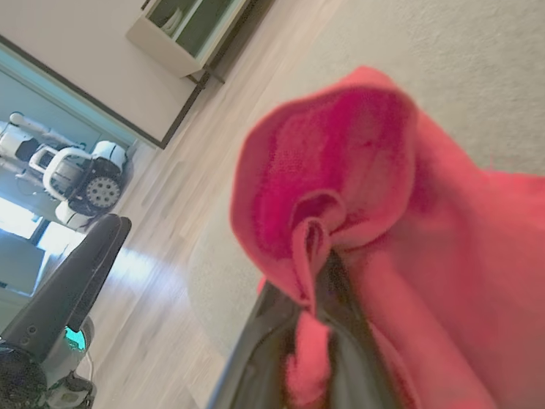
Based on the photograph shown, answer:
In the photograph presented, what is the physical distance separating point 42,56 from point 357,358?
2.585 metres

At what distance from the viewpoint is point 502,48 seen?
231mm

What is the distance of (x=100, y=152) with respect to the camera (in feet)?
10.507

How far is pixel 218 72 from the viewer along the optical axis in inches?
96.31

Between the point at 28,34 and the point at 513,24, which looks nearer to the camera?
the point at 513,24

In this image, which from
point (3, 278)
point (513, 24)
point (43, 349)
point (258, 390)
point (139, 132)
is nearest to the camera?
point (258, 390)

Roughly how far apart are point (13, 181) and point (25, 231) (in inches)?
24.65

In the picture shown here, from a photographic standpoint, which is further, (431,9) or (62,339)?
(431,9)

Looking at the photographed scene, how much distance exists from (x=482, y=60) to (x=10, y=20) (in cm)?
250.6

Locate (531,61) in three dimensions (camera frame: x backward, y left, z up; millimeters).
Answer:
(-208, -155, 86)

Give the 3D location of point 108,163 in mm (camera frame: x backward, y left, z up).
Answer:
(-3112, 1342, 333)

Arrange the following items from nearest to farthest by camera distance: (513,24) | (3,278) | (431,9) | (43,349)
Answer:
(43,349), (513,24), (431,9), (3,278)

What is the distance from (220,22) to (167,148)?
34.71 inches

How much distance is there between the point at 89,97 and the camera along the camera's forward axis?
228.5 centimetres

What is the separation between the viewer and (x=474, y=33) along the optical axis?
26.0cm

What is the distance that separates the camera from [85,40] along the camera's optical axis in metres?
2.178

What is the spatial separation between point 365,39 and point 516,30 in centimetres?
18.4

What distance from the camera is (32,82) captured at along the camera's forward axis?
10.772 ft

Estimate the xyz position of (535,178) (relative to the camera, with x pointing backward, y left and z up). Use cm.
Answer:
(-16.2, -12.5, 1.3)

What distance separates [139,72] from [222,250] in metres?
2.238

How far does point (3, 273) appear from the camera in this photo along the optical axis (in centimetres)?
383.6

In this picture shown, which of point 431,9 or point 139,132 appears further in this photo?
point 139,132

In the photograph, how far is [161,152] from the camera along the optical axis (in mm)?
2663
